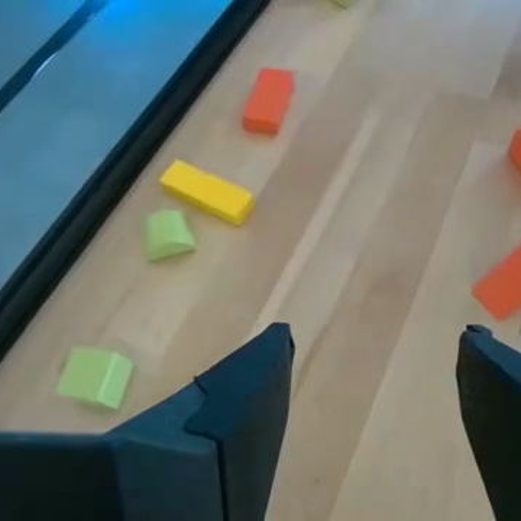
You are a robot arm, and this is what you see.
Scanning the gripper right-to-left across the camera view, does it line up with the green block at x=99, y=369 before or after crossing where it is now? after
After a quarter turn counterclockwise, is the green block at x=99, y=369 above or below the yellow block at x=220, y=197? below
